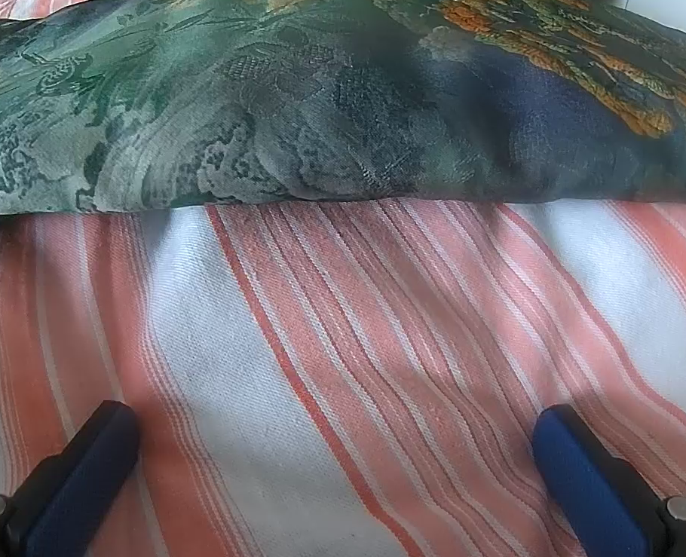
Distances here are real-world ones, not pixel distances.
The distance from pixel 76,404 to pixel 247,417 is 0.05 meters.
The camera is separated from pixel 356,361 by 0.11 meters.
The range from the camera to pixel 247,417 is 0.10 meters.
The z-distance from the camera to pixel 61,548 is 0.06 meters.
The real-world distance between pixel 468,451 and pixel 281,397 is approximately 0.04 meters.
